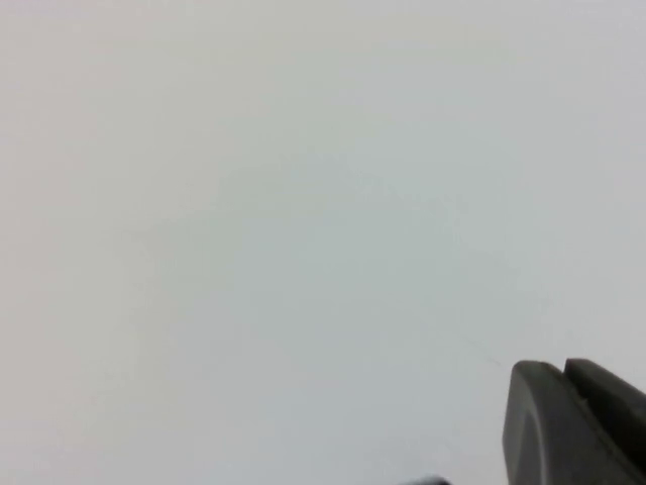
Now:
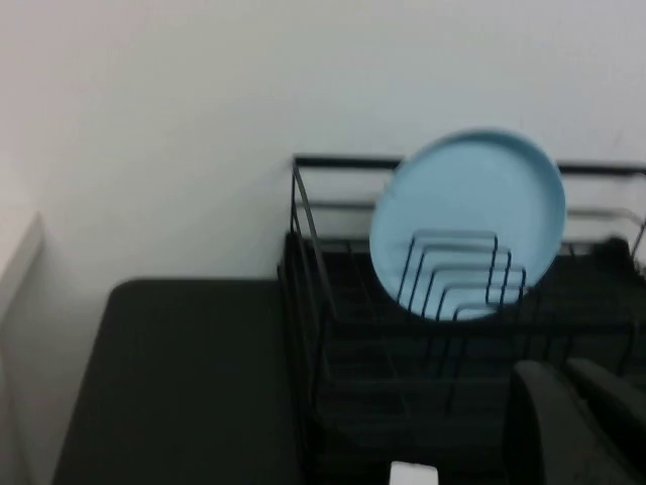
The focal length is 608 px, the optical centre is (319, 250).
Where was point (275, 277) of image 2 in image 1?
out of view
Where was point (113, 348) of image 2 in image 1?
out of view
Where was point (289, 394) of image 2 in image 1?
out of view
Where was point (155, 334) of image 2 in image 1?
out of view
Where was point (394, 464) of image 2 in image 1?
out of view
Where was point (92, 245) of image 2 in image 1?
out of view
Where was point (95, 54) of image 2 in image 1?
out of view
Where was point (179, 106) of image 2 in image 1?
out of view
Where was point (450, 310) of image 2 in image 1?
out of view
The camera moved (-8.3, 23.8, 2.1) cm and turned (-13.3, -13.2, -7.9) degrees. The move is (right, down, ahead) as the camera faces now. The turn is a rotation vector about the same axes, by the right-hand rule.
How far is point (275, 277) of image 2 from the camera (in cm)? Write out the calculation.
In image 1: out of view, so can't triangulate
Estimated depth ≈ 78.2 cm
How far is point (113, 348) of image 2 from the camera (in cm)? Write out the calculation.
In image 1: out of view, so can't triangulate
Estimated depth ≈ 62.5 cm
